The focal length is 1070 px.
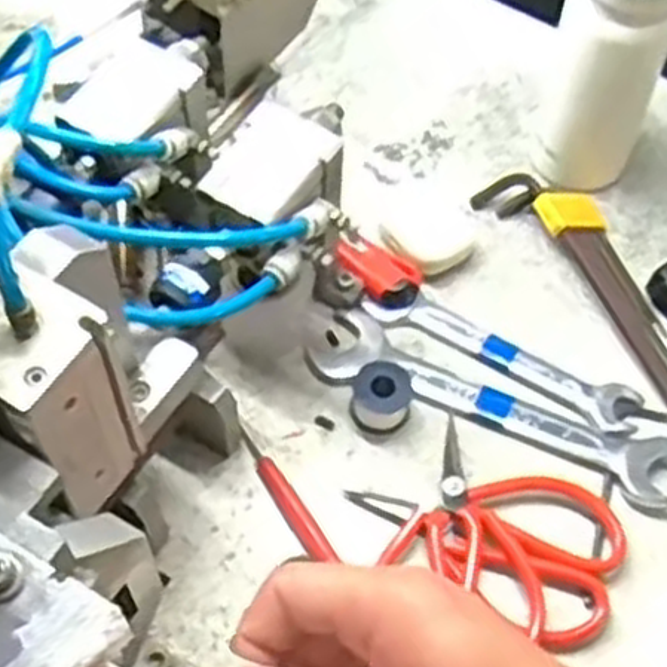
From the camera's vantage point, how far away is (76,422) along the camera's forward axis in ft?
1.166

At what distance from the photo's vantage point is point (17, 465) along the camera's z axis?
0.338 metres

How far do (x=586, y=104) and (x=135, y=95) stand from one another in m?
0.229

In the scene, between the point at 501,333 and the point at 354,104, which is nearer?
the point at 501,333

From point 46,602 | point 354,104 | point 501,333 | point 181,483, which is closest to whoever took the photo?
point 46,602

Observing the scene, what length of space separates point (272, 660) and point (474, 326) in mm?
282

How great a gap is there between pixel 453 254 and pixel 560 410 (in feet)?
0.331

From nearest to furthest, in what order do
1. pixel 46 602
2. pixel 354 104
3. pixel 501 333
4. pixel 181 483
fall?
pixel 46 602 → pixel 181 483 → pixel 501 333 → pixel 354 104

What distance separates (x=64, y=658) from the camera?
0.842ft

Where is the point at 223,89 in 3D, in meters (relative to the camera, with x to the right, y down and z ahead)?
(-0.062, -0.135, 0.624)

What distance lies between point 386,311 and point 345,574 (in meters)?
0.269

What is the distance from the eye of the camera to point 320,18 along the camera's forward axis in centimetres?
67.1

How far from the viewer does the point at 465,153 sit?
2.072ft

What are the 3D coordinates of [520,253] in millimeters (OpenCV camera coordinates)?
(103, -43, 592)

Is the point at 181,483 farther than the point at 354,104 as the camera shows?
No

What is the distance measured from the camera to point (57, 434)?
0.346m

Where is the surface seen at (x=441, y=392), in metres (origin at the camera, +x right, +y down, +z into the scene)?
(0.055, 0.031, 0.535)

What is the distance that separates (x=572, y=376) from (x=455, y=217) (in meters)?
0.115

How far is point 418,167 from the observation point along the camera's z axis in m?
0.621

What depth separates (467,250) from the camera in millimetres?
573

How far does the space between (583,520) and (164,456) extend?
0.205m

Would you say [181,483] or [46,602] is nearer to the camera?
[46,602]

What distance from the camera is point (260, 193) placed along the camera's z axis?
1.552 feet
